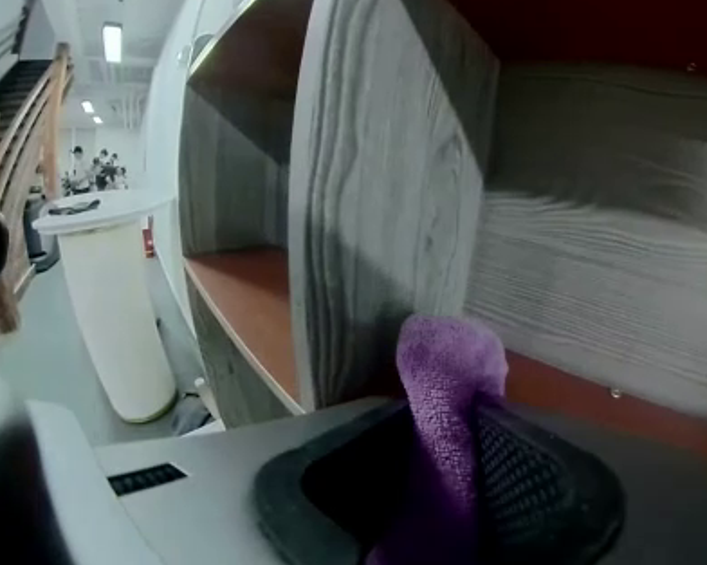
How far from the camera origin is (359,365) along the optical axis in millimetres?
134

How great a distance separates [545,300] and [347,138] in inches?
6.23

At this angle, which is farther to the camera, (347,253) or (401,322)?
(401,322)

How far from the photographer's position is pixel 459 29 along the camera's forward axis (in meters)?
0.099

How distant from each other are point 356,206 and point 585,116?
151mm

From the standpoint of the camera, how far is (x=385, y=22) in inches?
3.05

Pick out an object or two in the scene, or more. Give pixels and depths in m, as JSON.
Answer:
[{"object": "shelf", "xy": [675, 421], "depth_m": 0.079}, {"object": "purple cloth", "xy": [446, 383], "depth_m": 0.092}]

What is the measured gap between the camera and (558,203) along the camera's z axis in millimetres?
133

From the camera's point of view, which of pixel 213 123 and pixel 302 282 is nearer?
pixel 302 282

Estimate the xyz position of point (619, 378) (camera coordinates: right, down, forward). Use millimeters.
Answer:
(164, 69, 117)

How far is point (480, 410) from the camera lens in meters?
0.084

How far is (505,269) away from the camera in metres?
0.172

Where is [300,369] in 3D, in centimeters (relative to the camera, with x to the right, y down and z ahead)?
(-2.3, 3.6, 11.9)

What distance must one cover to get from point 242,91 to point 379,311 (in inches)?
12.88

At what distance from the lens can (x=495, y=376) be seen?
0.094 metres

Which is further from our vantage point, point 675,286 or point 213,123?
point 213,123

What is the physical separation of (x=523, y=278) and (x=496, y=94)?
0.440 ft

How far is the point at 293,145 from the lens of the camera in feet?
0.287
